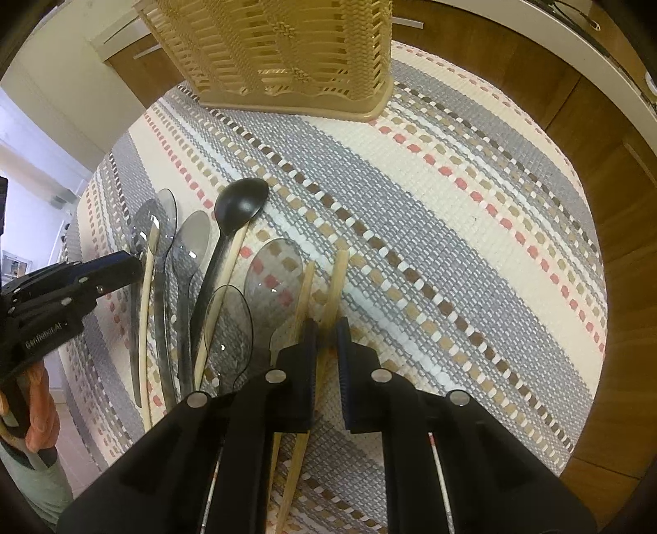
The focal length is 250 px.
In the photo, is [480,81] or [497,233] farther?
[480,81]

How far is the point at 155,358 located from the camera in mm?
139

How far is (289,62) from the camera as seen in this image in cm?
12.3

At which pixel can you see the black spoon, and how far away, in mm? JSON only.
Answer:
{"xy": [240, 201], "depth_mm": 144}

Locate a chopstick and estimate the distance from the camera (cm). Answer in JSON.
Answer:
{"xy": [335, 283], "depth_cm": 13.5}

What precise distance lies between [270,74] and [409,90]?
112 millimetres

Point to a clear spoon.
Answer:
[275, 267]

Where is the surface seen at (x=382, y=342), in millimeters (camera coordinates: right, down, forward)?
(28, 39, 124)

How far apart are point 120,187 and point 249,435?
0.27 meters

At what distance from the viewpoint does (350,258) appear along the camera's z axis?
0.449ft

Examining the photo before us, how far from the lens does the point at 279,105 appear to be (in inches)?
6.62

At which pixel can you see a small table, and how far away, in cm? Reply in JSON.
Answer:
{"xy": [527, 335], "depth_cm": 11.0}

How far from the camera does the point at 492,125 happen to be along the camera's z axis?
5.78 inches

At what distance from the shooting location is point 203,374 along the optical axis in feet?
0.43

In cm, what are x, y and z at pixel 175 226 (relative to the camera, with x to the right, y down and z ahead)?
(-11.3, -3.0, 16.2)

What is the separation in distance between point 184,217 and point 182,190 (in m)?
0.03

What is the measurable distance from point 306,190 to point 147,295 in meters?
0.14

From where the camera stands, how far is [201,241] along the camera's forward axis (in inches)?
6.08

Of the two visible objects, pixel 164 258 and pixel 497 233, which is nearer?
pixel 497 233

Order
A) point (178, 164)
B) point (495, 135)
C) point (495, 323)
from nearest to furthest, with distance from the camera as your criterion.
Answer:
1. point (495, 323)
2. point (495, 135)
3. point (178, 164)

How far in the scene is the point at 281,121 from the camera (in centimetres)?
17.1
